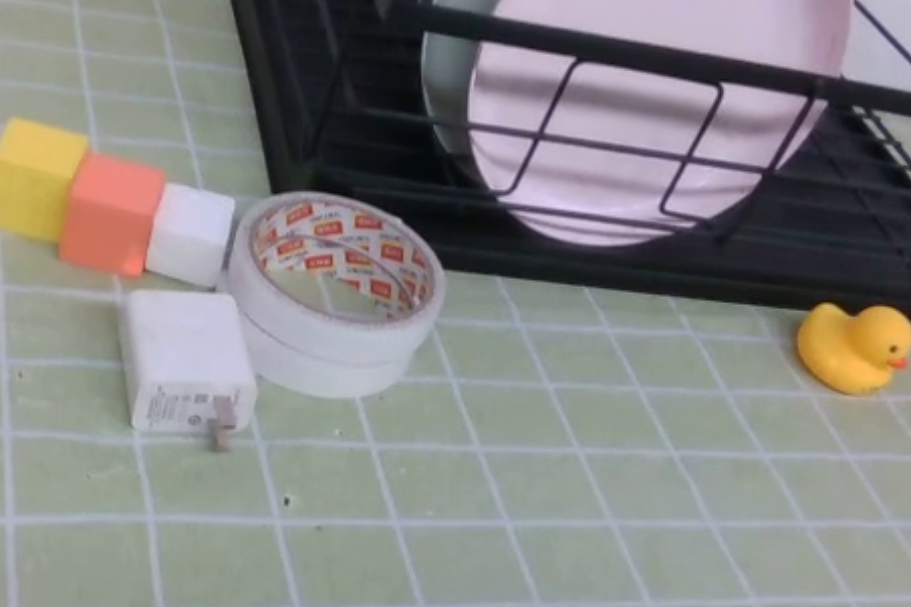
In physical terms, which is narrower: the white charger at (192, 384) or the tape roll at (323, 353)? white charger
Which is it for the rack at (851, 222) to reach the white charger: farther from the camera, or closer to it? closer
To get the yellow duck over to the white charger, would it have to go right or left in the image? left
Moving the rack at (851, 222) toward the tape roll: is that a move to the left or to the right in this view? left
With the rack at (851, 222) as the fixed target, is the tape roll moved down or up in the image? up
